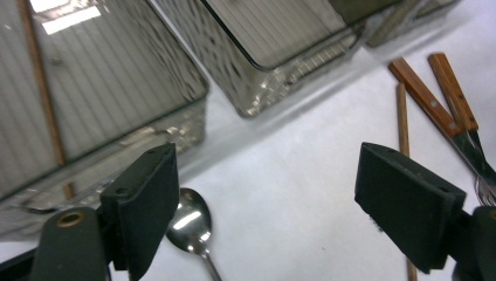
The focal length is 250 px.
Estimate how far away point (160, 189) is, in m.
0.082
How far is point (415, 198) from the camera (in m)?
0.072
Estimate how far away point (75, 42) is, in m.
0.232
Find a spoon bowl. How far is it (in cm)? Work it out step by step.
Position in the image: (190, 224)
Edge pixels: (169, 239), (211, 232)
Span in pixels = sqrt((211 - 169)**2 + (239 - 232)**2) = 43 px
Physical span ~ 3.1 cm
Depth = focal length * physical span / span in pixels = 250 * 3.1 / 43 = 18.0 cm
